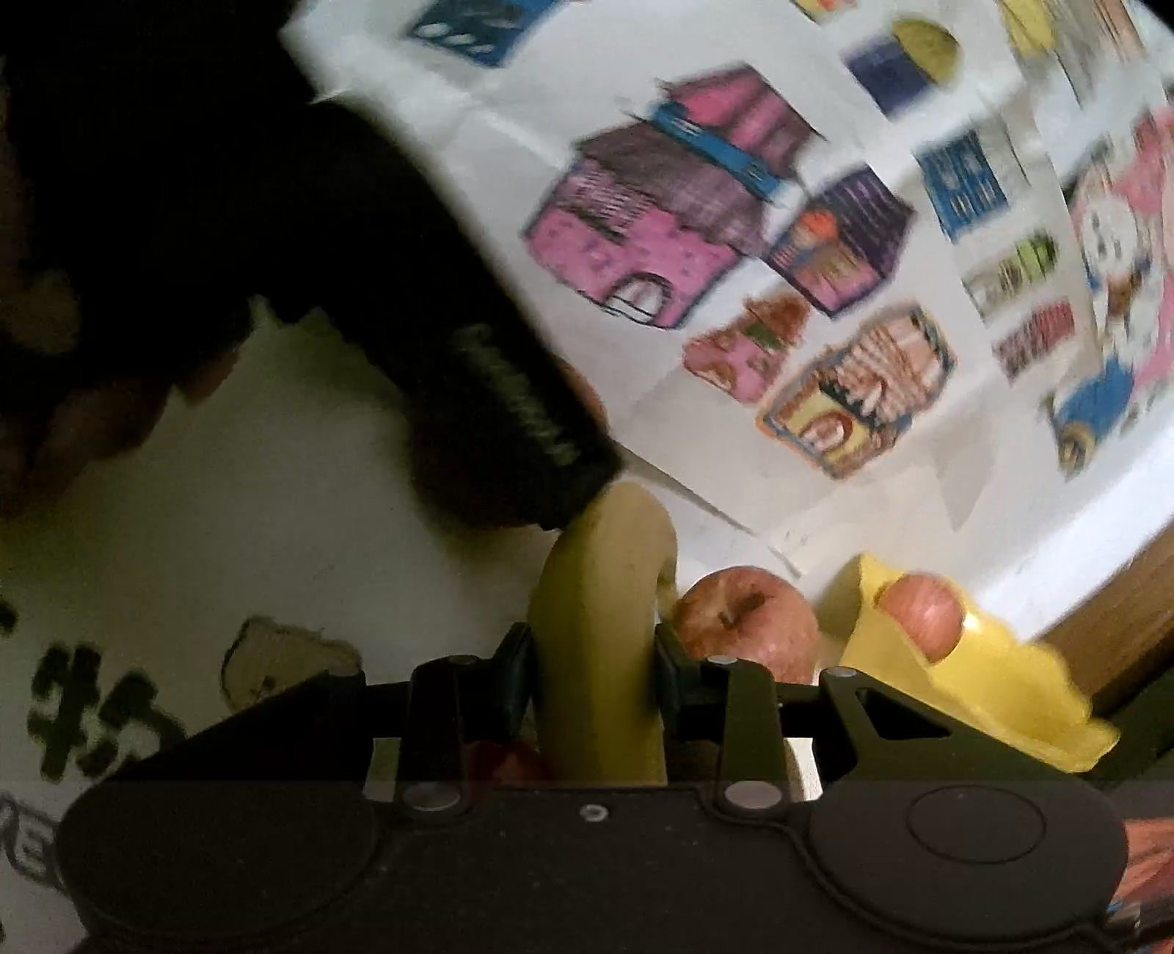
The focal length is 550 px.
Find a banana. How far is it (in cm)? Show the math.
Position in the image: (609, 568)
Edge pixels: (533, 629), (653, 636)
Span in the image = √((653 - 533)² + (636 - 629)²) = 120 px
Real span ≈ 2.7 cm
Depth = focal length · real span / span in the image = 550 · 2.7 / 120 = 12.4 cm
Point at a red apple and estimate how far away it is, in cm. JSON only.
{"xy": [919, 601], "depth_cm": 29.5}
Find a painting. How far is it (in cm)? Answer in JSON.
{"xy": [658, 207], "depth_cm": 17.7}
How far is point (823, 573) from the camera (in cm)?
34.3
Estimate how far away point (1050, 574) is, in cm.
36.6
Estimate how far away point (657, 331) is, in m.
0.210
